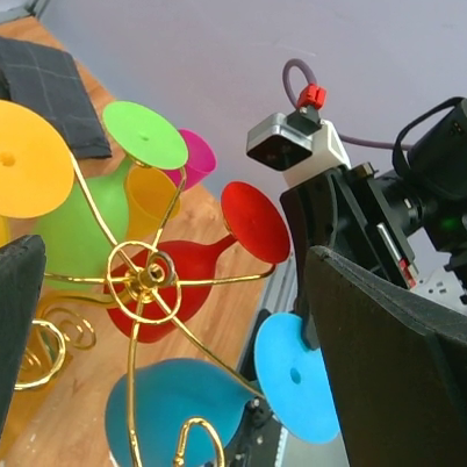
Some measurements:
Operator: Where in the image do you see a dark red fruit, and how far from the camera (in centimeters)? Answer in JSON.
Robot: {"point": null, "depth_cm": null}
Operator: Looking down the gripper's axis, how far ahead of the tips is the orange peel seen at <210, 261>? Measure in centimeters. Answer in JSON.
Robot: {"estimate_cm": null}
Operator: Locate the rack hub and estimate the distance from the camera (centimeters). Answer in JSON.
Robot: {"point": [139, 273], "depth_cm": 28.9}
